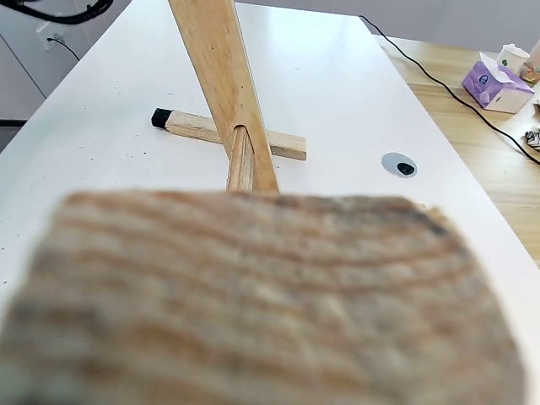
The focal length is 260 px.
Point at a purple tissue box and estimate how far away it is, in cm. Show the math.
Position in the image: (503, 96)
Edge pixels: (472, 68), (519, 108)
Apparent size = sqrt((519 - 472)**2 + (108 - 68)**2) = 62 px
True size ~ 14.6 cm
Depth = focal length * true size / apparent size = 260 * 14.6 / 62 = 61.2 cm
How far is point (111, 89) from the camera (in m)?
0.45
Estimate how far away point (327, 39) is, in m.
0.71
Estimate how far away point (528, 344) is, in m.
0.27
